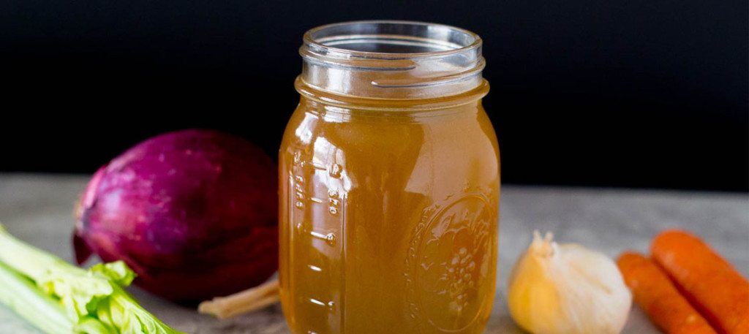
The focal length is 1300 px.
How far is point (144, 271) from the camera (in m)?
0.557
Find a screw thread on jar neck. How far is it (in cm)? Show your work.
Pixel: (391, 60)
Opposite edges: (303, 58), (484, 61)
Apparent size = √((484 - 303)² + (61 - 58)²) = 181 px
Actual size ≈ 6.9 cm
Depth = focal length · actual size / apparent size = 1300 · 6.9 / 181 = 49.6 cm
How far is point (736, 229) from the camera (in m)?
0.673
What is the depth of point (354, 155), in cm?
48.2
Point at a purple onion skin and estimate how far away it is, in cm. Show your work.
Pixel: (185, 215)
Opposite edges: (75, 212), (276, 216)
Apparent size = √((276 - 75)² + (216 - 212)²) = 201 px
Actual size ≈ 8.6 cm
Depth = focal length · actual size / apparent size = 1300 · 8.6 / 201 = 55.6 cm
